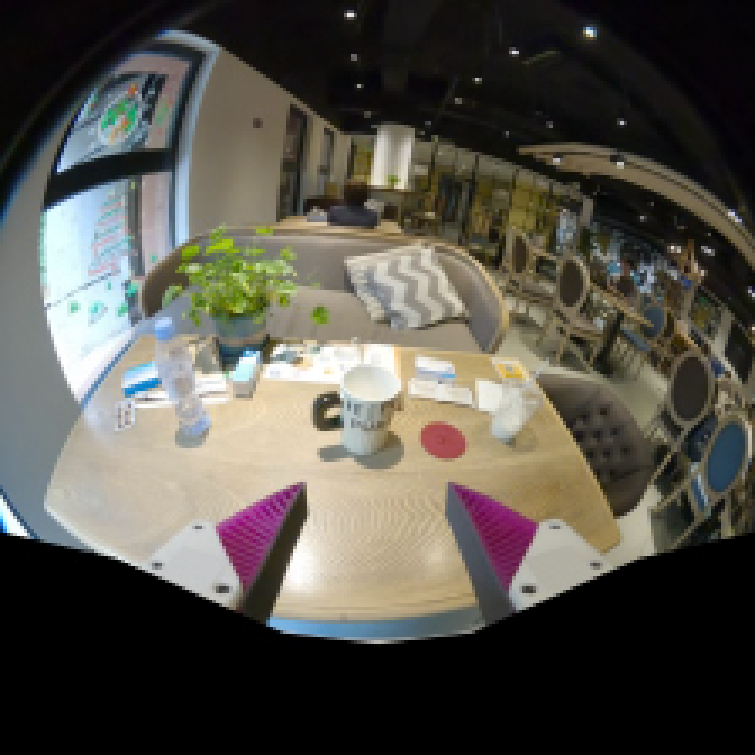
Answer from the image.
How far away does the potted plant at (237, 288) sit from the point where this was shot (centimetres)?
52.3 centimetres

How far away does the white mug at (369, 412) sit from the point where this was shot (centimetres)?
41.4 centimetres

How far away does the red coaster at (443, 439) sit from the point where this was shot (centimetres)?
53.6 centimetres

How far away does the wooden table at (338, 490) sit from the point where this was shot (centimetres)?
42.3 centimetres

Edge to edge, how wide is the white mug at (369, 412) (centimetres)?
12.1 centimetres

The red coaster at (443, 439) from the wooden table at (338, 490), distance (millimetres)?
221 millimetres

